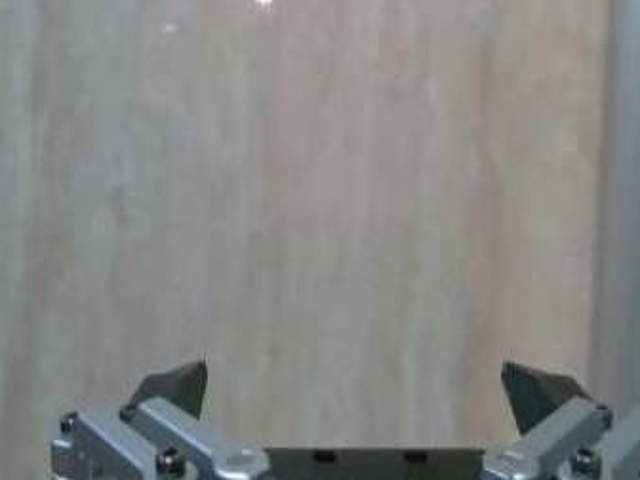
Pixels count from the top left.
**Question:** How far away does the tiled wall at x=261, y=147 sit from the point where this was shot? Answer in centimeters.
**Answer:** The tiled wall at x=261, y=147 sits about 42 cm away.

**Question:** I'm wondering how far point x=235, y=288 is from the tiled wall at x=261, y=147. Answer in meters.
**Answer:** My estimate is 0.07 m.

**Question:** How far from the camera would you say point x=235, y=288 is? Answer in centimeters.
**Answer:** Point x=235, y=288 sits about 43 cm away.

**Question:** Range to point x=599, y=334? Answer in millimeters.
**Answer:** It's 419 mm away.

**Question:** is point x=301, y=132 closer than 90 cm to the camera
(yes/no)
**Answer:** yes

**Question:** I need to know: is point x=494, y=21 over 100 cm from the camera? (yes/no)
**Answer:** no

